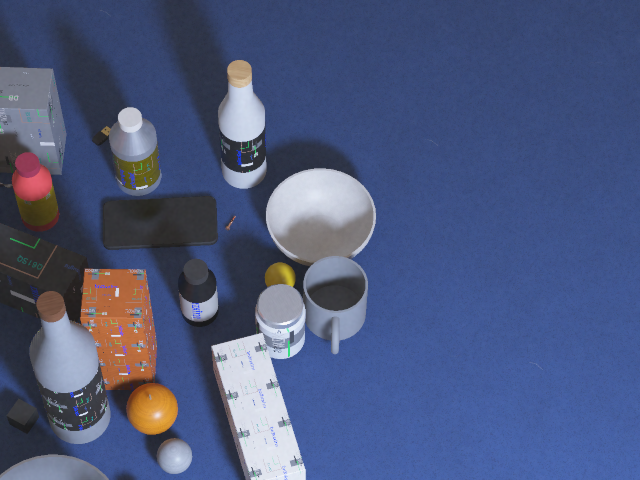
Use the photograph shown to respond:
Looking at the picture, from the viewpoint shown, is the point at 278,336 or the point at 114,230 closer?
the point at 278,336

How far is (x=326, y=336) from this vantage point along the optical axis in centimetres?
220.4

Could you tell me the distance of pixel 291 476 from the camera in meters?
2.053

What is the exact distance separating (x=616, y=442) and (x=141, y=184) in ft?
2.291

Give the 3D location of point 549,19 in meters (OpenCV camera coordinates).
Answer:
(0.326, -0.313, 2.467)

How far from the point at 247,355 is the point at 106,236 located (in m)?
0.284

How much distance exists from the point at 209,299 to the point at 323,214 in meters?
0.223

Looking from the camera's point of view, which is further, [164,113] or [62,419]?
[164,113]

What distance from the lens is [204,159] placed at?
2343mm

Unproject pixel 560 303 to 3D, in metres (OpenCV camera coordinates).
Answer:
(0.310, 0.082, 2.241)

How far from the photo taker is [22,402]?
2.134 metres

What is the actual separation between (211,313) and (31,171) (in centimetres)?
28.8

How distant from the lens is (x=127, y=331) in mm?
2030

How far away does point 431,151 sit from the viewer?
235.4cm

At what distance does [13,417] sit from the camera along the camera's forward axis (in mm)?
2124

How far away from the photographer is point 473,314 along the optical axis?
223.2 cm

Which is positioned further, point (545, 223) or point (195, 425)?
point (545, 223)
